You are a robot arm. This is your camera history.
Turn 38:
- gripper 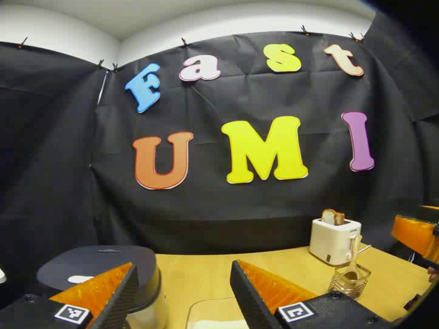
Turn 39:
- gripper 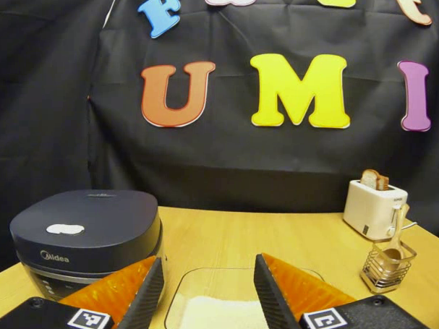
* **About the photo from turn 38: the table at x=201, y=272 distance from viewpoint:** 53.9 cm.
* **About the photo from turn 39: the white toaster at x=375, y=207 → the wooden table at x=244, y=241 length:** 34.5 cm.
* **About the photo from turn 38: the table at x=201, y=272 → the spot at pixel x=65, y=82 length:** 126.4 cm.
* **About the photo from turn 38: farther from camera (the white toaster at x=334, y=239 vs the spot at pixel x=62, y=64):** The spot at pixel x=62, y=64.
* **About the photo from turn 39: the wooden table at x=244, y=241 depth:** 55.8 cm.
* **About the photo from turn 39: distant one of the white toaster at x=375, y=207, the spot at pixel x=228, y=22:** The spot at pixel x=228, y=22.
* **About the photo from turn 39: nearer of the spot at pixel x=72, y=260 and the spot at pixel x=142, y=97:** The spot at pixel x=72, y=260.
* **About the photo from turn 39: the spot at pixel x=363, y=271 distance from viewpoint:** 32.6 cm.
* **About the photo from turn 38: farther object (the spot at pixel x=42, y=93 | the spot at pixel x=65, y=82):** The spot at pixel x=65, y=82.
